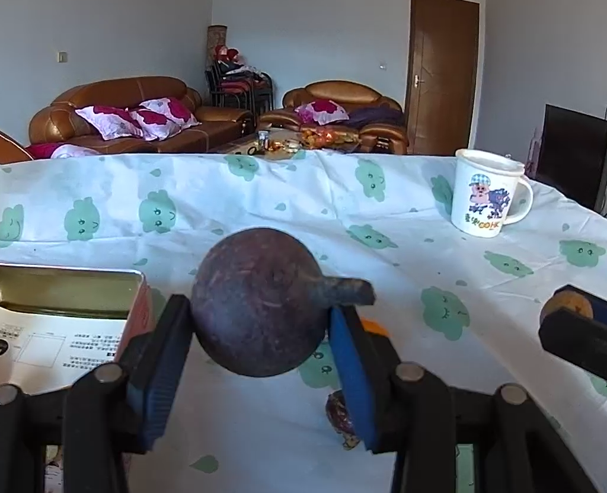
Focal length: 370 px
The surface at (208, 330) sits 0.104 m from the camera.
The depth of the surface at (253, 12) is 3.974 m.
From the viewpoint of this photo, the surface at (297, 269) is 0.108 m away.
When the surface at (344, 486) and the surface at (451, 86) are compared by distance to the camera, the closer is the surface at (344, 486).
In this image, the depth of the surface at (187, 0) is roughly 3.450 m.
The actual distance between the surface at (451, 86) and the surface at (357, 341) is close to 4.709 m.
